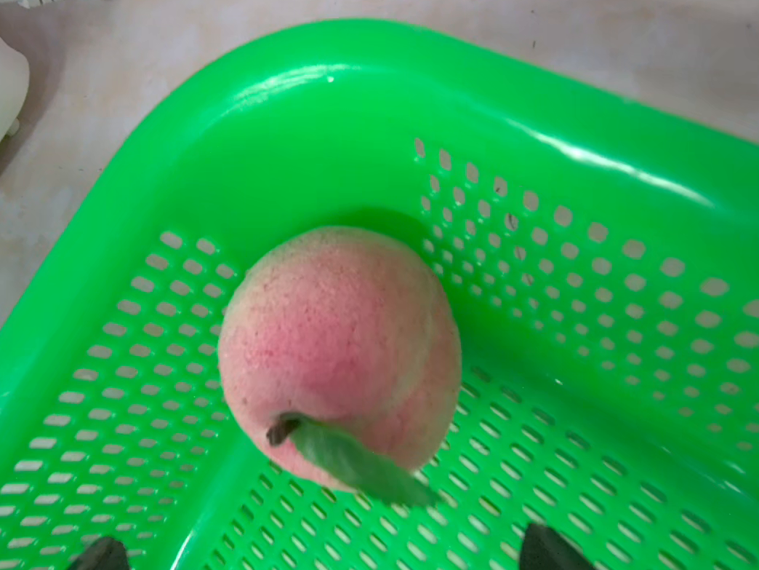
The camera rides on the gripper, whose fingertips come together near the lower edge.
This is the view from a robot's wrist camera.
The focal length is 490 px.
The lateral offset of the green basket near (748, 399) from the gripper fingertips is 95 millimetres right.
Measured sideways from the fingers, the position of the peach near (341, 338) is 4 millimetres right.
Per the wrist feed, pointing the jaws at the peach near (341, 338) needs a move up.
